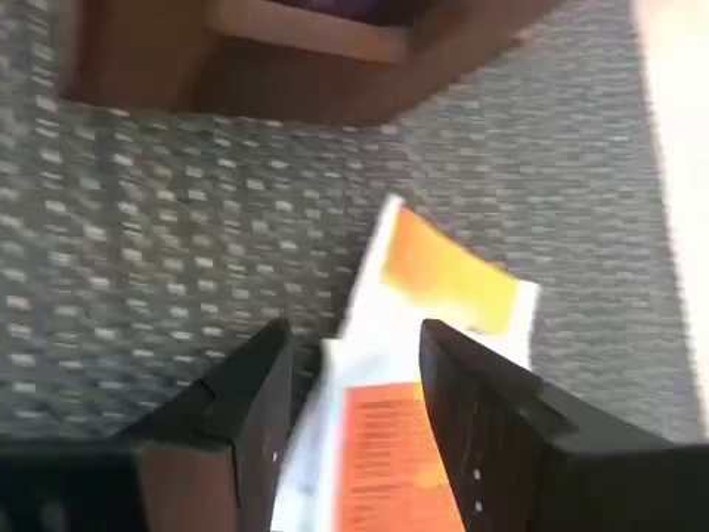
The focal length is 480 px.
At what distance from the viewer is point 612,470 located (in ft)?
0.154

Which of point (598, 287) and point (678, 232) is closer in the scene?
point (598, 287)

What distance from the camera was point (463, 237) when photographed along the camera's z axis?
159mm

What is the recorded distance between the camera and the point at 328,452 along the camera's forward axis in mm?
123

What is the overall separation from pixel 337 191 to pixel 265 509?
0.086m

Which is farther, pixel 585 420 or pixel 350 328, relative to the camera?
pixel 350 328

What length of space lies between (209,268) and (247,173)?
1.05 inches

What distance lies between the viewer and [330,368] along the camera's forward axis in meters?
0.125

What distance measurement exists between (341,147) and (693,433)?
192mm

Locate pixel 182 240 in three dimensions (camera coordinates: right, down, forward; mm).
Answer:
(-41, -6, 111)

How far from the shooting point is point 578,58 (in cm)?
20.2

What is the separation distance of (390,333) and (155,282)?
6.3 cm

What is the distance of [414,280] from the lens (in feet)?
0.462

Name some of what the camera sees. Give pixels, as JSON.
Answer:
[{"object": "white-and-orange tea sachet", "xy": [439, 319]}]

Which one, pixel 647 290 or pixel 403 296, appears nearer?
pixel 403 296

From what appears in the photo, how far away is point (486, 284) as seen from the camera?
0.155 metres

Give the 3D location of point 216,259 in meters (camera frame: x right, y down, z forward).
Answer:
(-0.034, -0.002, 0.115)

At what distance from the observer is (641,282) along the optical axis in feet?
0.674
